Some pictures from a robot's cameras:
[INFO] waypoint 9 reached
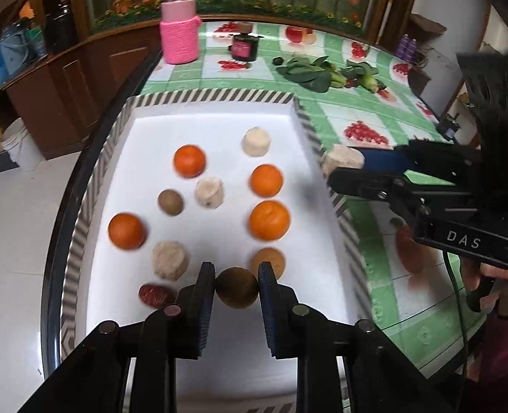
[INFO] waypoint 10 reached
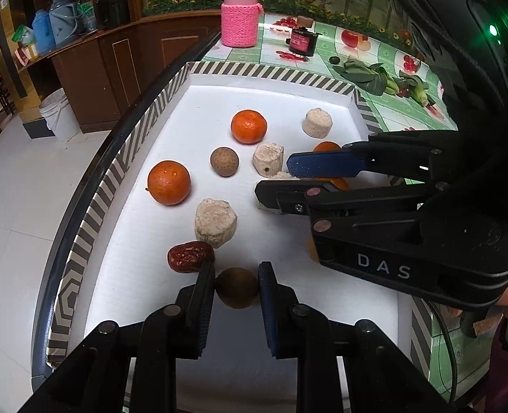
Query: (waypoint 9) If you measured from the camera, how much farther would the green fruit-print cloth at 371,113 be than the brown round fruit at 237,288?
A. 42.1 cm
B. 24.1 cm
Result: B
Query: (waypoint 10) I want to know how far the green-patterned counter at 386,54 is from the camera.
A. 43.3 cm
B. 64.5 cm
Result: A
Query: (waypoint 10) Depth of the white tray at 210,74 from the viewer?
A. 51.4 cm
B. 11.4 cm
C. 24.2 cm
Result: C
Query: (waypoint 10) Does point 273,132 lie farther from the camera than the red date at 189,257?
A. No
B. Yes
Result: B
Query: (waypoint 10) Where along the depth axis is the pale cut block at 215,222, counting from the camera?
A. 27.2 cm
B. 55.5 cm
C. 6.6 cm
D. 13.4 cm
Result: D
